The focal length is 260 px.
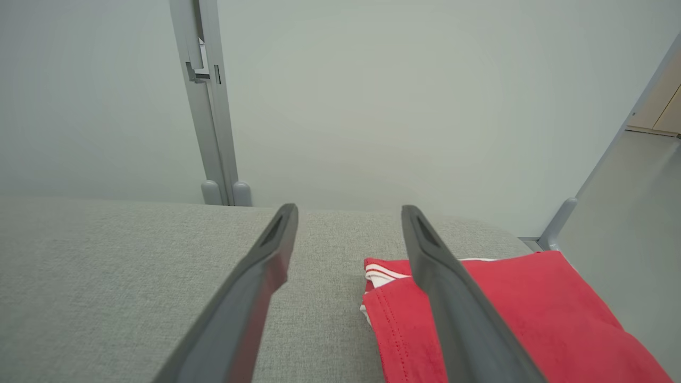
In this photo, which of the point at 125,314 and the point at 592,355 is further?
the point at 125,314

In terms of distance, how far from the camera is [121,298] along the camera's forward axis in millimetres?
223

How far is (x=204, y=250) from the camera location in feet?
0.924

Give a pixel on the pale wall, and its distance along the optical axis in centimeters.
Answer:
(425, 106), 58.4 centimeters

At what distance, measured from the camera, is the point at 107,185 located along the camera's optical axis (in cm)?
62.3

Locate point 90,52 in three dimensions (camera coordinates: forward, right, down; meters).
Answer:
(0.472, -0.474, -0.260)

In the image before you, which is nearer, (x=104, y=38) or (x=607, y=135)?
(x=104, y=38)

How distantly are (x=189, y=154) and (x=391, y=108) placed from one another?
1.543 feet

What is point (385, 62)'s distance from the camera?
52.8 centimetres

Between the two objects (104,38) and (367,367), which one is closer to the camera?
(367,367)

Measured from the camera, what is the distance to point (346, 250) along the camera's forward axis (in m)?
0.310

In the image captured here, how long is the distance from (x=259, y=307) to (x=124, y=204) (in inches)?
15.11

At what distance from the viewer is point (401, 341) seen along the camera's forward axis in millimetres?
169

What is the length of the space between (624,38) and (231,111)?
0.859m

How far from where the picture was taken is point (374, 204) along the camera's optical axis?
27.95 inches

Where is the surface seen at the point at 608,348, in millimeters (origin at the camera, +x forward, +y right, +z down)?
(170, 183, 108)

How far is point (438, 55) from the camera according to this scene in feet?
1.734

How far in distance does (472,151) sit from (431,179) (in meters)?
0.118
